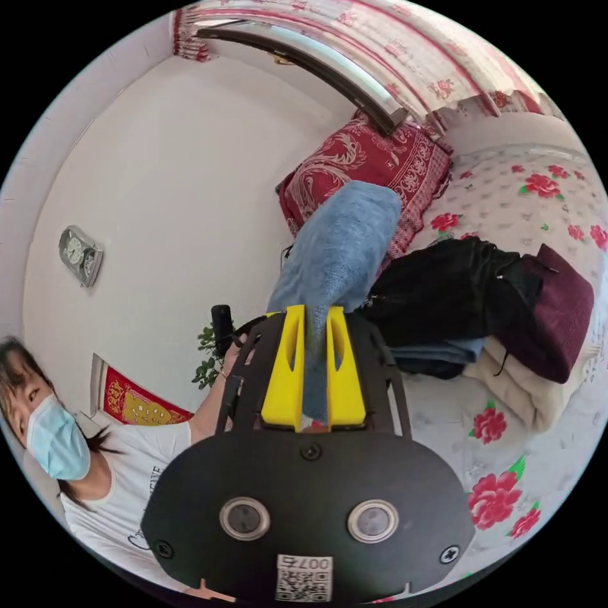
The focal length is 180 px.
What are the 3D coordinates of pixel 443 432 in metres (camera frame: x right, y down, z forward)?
(0.366, 0.328, 0.317)

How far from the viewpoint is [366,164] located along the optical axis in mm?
678

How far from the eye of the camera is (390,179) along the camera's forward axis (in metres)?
0.692

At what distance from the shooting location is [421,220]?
0.767 metres

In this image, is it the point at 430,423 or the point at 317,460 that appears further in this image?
the point at 430,423

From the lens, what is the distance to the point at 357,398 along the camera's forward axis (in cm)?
6.3

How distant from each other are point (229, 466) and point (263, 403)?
27 mm

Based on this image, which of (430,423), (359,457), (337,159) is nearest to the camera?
(359,457)

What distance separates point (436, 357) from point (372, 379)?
13.73 inches

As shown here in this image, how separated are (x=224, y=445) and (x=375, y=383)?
6.1 centimetres

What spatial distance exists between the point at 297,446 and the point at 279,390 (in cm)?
2.6

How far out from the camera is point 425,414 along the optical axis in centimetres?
38.5

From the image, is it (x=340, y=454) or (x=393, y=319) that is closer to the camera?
(x=340, y=454)

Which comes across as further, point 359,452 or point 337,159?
point 337,159

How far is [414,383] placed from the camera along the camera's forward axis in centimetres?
46.1

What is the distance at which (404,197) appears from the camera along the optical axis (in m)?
0.719

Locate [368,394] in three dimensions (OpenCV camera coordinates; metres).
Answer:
(0.026, 0.036, 0.064)

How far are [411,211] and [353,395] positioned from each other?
99.3cm

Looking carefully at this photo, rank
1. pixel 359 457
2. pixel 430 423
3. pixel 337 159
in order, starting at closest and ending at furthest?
pixel 359 457 < pixel 430 423 < pixel 337 159

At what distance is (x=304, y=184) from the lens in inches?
28.79

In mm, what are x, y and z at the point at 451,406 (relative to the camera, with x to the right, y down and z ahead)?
(394, 268, 340)

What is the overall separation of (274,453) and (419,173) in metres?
1.163

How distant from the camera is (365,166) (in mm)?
680
